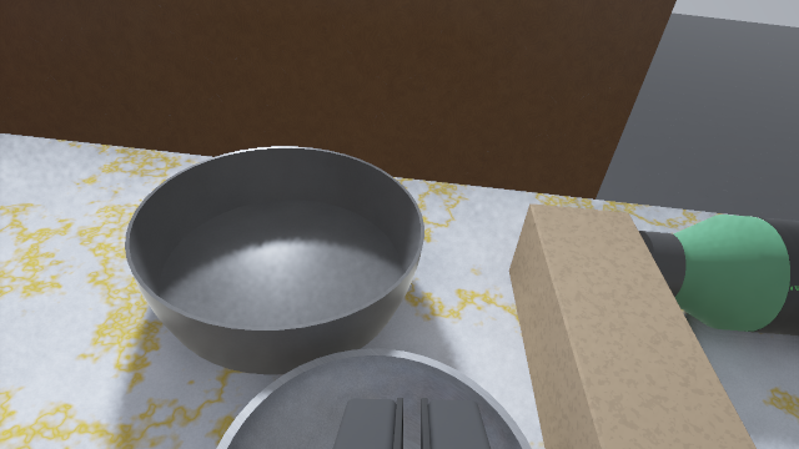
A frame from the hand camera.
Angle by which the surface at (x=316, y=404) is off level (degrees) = 46
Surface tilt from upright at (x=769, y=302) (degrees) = 15
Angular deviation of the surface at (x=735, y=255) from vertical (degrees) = 50
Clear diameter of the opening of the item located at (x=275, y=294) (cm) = 12
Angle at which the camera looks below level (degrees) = 38
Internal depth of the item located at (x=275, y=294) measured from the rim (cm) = 3
